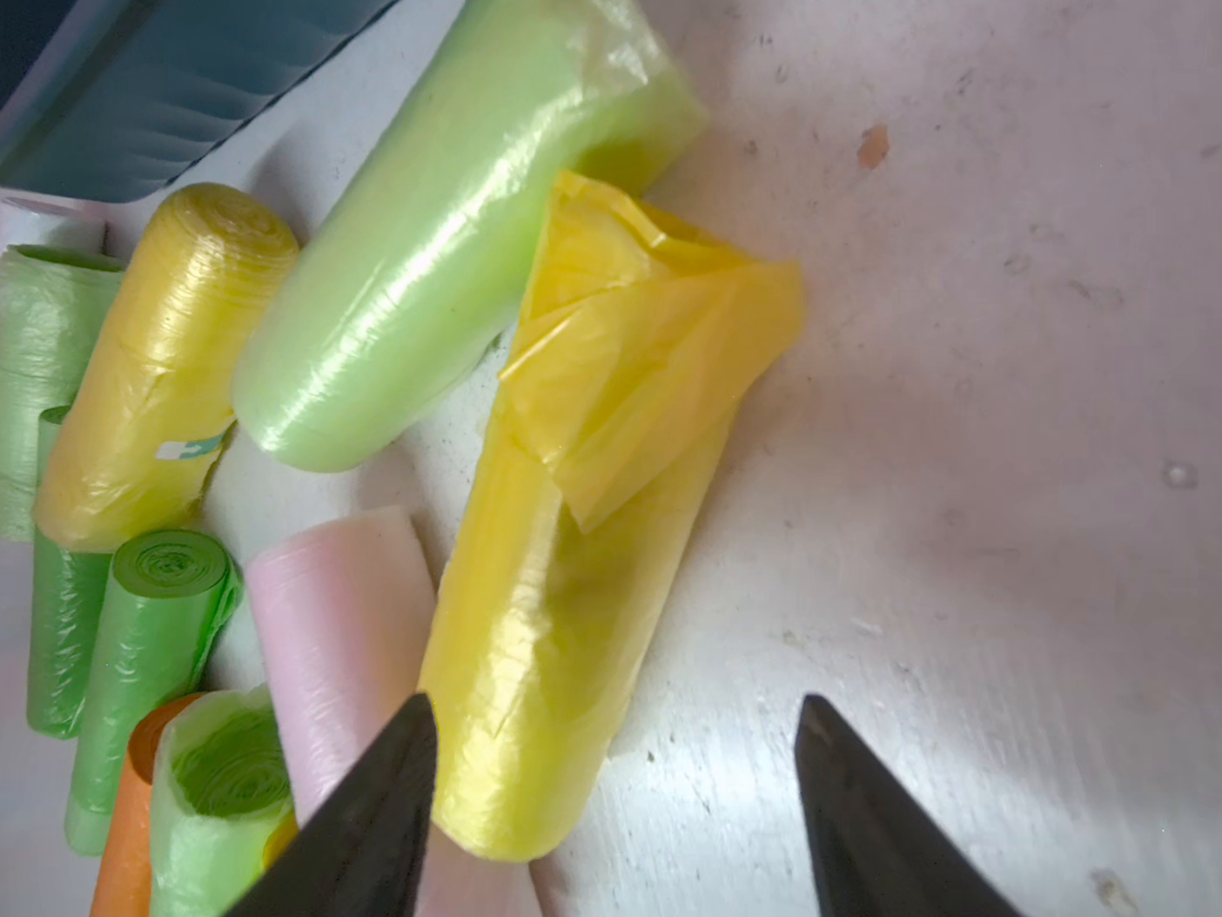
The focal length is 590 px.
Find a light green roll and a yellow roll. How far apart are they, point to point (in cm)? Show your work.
Light green roll: at (551, 87), depth ≈ 12.0 cm
Yellow roll: at (139, 443), depth ≈ 22.8 cm
Offset in the image plane ≈ 18.8 cm
Depth offset = 22.8 − 12.0 = 10.8 cm
Total distance = √(offset in the image plane² + depth offset²) = √(18.8² + 10.8²) = 21.7 cm
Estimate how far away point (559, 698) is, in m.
0.13
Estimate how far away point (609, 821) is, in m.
0.16
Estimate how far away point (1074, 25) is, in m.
0.10
